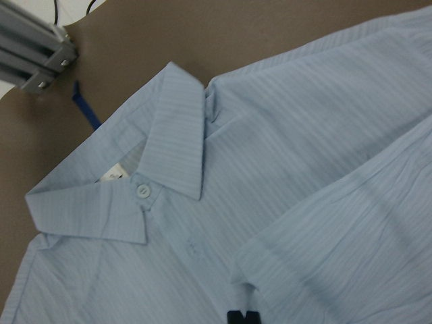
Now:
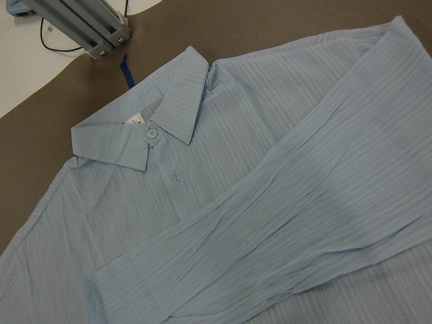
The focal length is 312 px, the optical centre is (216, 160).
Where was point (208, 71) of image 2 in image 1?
[206, 97]
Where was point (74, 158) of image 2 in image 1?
[41, 237]
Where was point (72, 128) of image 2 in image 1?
[27, 196]
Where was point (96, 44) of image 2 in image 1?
[31, 75]
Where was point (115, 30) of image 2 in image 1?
[52, 51]
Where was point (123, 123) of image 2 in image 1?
[98, 180]
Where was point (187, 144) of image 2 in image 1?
[196, 199]
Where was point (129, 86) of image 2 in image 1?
[92, 125]
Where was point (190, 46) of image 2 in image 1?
[169, 63]
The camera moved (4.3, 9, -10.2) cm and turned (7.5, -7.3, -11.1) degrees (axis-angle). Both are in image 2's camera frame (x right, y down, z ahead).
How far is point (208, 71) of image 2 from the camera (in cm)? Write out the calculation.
Match in image 1: (206, 97)
Lens distortion: small
Without the rotation = (206, 97) rotated by (-7.5, 7.3, 11.1) degrees = (254, 141)
Parallax in y = 141 - 71 = 70 px
Pixels from centre = 141 - 160 = -19 px
Depth = (focal length * move down - pixels from centre * move ahead) / parallax = (312 * 9 - (-19) * (-10.2)) / 70 = (2808 - 193.8) / 70 = 2614.2 / 70 = 37.3 cm
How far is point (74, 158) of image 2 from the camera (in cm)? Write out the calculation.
Match in image 1: (41, 237)
Lens distortion: small
Without the rotation = (41, 237) rotated by (-7.5, 7.3, 11.1) degrees = (70, 244)
Parallax in y = 244 - 158 = 86 px
Pixels from centre = 244 - 160 = 84 px
Depth = (focal length * move down - pixels from centre * move ahead) / parallax = (312 * 9 - 84 * (-10.2)) / 86 = (2808 - (-856.8)) / 86 = 3664.8 / 86 = 42.6 cm
